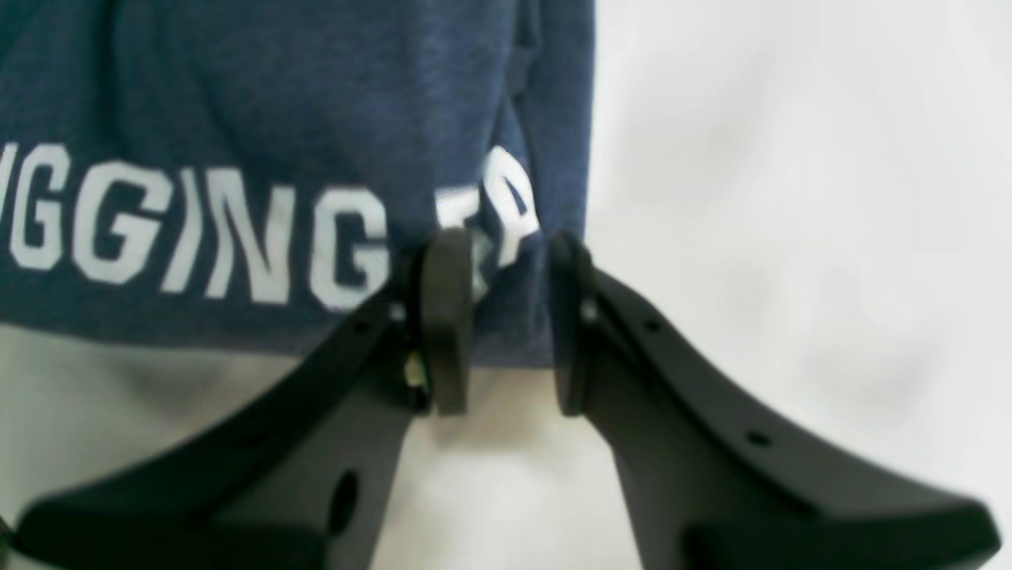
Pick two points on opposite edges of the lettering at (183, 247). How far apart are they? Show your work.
True span: about 3.4 cm
Endpoints: (176, 293), (195, 177)
Span in the image = sqrt((195 - 176)^2 + (293 - 177)^2) = 118 px
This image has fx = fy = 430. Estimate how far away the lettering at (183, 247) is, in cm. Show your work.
Depth = focal length * true span / span in the image = 430 * 3.4 / 118 = 12.4 cm
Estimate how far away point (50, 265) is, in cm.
12.5
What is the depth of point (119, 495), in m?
0.047
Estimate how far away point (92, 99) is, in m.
0.128
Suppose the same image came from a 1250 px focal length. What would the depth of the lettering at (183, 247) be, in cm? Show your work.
Depth = focal length * true span / span in the image = 1250 * 3.4 / 118 = 36.0 cm
